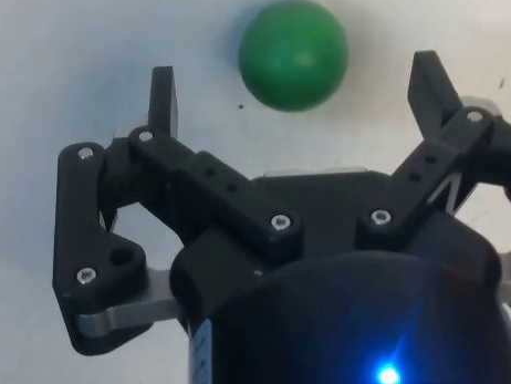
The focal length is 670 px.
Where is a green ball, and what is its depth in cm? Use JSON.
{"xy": [294, 43], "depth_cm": 25.0}
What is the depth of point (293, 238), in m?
0.132
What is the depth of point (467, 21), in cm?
27.7
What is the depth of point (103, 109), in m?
0.325
